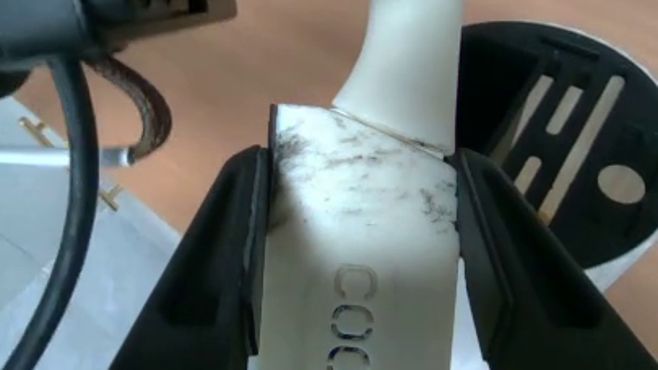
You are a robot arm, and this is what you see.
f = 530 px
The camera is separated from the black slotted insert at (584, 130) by 244 mm.
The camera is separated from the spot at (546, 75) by 261 mm.
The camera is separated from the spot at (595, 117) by 248 mm.
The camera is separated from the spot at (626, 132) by 242 mm.
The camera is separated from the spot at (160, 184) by 471 mm.
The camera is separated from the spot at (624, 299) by 371 mm.
